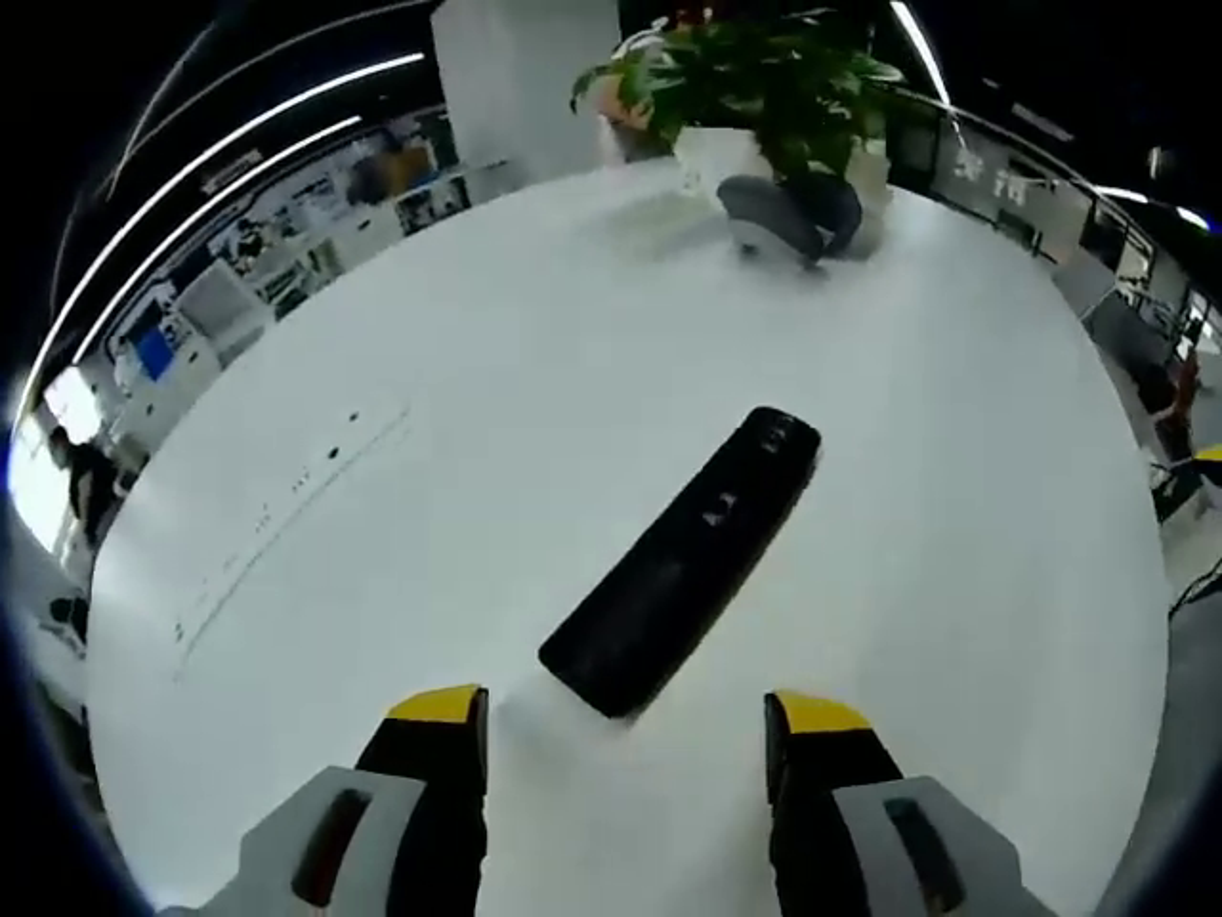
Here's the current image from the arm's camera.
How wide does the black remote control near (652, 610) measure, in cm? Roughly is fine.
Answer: 4 centimeters, roughly.
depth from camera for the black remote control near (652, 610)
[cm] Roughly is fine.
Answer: Depth: 14 centimeters.
